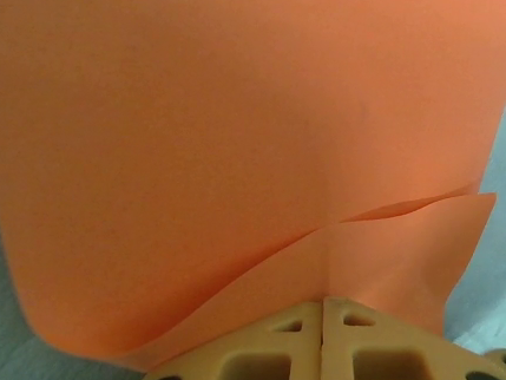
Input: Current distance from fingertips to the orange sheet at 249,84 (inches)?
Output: Around 2.2 inches
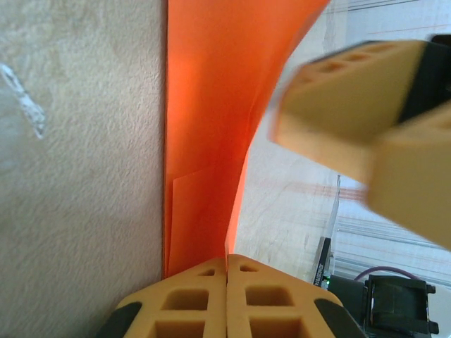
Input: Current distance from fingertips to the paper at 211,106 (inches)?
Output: Around 2.2 inches
